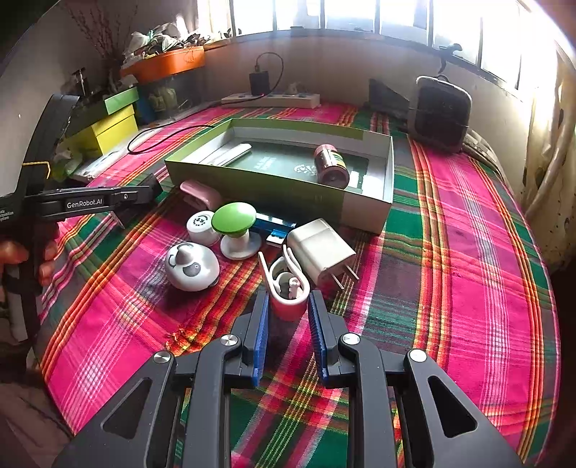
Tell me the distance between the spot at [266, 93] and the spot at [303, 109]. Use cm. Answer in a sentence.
Going straight from the spot at [266, 93] to the spot at [303, 109] covers 13.4 cm.
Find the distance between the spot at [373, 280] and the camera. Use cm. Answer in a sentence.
The spot at [373, 280] sits 14.9 cm from the camera.
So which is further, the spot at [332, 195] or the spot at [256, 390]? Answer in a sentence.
Looking at the spot at [332, 195] and the spot at [256, 390], the one further back is the spot at [332, 195].
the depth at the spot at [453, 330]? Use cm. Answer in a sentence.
From where the picture was taken, the spot at [453, 330] is about 11.5 cm away.
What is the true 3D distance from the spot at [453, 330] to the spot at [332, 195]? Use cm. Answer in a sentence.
The spot at [453, 330] and the spot at [332, 195] sit about 14.0 cm from each other.
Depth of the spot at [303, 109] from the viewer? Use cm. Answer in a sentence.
The camera depth at the spot at [303, 109] is 44.0 cm.
